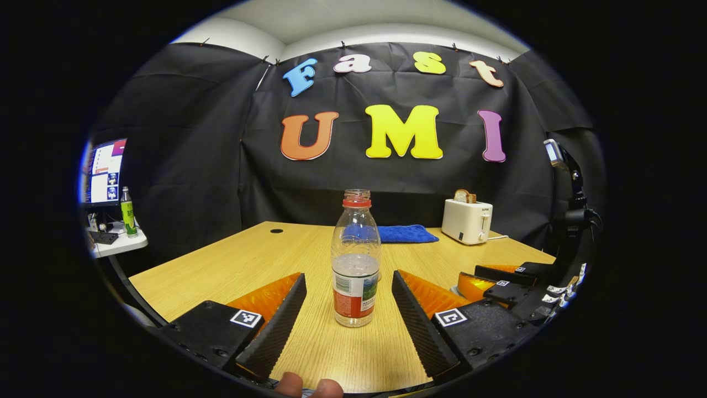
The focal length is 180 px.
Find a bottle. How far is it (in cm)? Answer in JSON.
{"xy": [357, 238], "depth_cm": 16.8}
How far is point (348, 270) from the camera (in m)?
0.168
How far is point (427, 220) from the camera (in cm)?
70.2
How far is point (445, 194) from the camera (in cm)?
67.3
